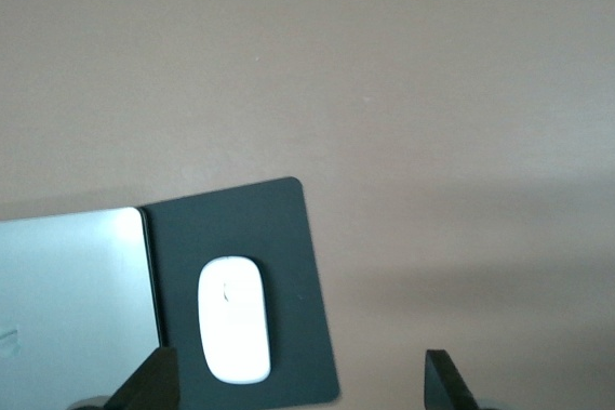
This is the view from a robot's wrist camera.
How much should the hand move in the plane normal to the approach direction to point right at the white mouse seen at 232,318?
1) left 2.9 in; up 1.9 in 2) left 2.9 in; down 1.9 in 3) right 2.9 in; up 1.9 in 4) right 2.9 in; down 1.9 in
2) left 2.9 in; down 1.9 in
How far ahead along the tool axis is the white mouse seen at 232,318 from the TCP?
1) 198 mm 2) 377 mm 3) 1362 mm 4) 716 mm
1) 198 mm
